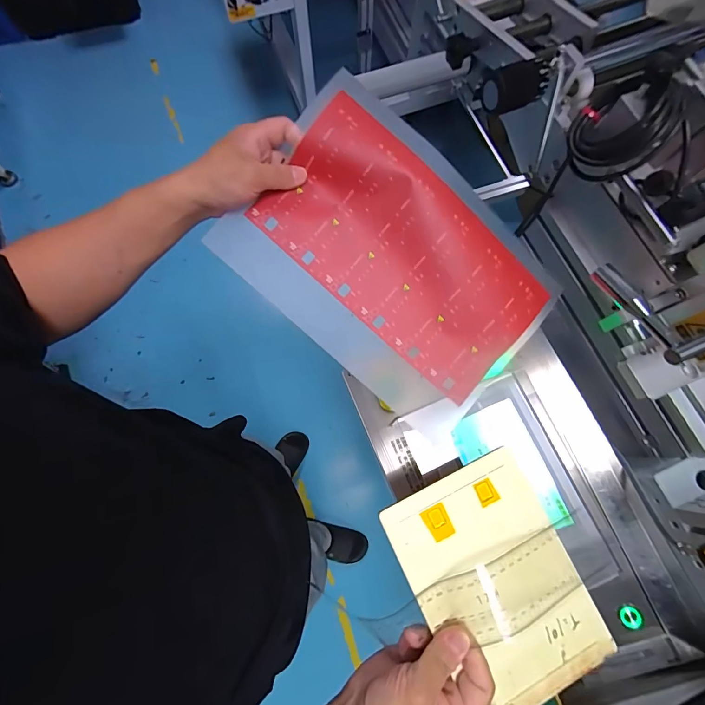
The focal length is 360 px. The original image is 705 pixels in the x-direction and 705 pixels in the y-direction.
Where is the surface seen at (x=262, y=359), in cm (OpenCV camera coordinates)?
(-41.2, 3.1, 166.3)

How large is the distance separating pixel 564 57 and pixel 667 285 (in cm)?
24.2

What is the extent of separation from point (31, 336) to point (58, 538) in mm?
178

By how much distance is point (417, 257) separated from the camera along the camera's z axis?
0.38 m

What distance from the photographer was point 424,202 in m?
0.36

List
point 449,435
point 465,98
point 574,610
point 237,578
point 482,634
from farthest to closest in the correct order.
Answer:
1. point 465,98
2. point 449,435
3. point 237,578
4. point 574,610
5. point 482,634

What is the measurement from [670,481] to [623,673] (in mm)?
206

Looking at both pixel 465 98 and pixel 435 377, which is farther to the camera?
pixel 465 98

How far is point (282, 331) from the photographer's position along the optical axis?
1.64 m

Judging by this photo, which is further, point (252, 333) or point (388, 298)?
point (252, 333)

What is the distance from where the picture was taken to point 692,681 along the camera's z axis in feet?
1.21

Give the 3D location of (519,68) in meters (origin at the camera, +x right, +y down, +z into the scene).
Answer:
(0.161, -0.272, 0.348)

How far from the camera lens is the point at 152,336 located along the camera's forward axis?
1.53m

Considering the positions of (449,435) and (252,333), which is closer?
(449,435)

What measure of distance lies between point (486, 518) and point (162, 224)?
0.41m

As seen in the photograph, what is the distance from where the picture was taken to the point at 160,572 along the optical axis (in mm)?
341

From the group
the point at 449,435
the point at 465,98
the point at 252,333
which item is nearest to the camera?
the point at 449,435

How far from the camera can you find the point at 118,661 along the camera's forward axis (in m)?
0.30

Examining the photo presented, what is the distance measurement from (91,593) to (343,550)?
3.448 ft

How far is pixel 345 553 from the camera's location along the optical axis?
122.4 centimetres

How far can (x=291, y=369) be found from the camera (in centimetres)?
167.6

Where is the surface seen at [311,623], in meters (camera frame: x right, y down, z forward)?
(-0.142, 0.949, 1.272)

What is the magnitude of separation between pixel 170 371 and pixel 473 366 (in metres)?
1.44
